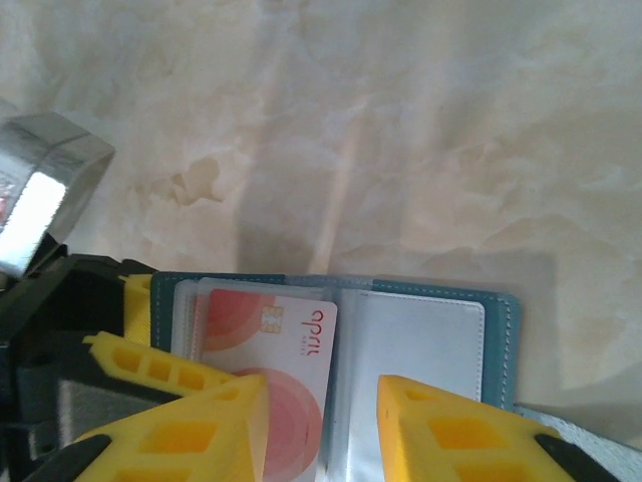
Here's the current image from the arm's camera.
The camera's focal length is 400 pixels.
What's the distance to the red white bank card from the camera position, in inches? 6.5 inches
